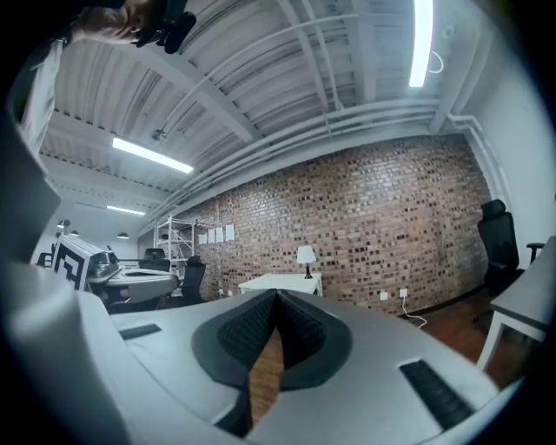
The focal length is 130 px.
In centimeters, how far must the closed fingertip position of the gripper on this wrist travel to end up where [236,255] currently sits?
214.2

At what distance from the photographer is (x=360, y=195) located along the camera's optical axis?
1.40 m

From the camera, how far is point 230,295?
202.5 centimetres

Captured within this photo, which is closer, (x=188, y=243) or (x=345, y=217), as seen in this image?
(x=345, y=217)

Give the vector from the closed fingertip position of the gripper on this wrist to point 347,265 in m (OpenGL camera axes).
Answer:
(0.812, -0.461, -1.263)

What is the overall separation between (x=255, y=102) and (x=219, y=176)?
136.8 centimetres

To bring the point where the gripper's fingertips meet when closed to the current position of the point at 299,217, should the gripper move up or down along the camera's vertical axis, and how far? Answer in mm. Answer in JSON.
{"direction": "up", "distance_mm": 99}

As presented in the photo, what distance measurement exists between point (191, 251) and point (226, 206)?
1.39 m

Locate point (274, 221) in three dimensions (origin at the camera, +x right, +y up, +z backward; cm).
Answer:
(-3.8, 0.0, -185.9)

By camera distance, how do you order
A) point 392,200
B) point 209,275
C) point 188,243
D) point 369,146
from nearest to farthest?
point 392,200 → point 369,146 → point 209,275 → point 188,243

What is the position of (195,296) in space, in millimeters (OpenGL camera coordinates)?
(-1172, -1075, -1525)

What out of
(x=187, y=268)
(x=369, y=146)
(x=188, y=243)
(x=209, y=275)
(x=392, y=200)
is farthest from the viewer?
(x=188, y=243)

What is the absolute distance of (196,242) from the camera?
262.8 cm

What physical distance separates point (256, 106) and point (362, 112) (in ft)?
4.52

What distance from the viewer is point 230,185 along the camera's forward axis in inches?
93.21

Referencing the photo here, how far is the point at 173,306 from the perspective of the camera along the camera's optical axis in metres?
1.20

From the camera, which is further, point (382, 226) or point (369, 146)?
point (369, 146)

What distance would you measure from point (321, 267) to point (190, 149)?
274.0cm

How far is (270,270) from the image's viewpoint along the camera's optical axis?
1.78 m

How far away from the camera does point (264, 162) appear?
2.09 m

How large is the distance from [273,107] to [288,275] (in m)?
2.20

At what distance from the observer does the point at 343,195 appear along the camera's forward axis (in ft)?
4.92

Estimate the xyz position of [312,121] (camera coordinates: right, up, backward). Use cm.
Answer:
(40.4, 116.4, -128.0)

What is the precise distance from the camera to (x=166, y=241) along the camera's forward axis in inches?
86.95

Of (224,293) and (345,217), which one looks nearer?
(345,217)

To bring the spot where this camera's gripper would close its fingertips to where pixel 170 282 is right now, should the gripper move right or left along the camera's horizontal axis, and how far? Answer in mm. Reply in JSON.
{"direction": "left", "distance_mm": 156}

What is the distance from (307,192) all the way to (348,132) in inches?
43.02
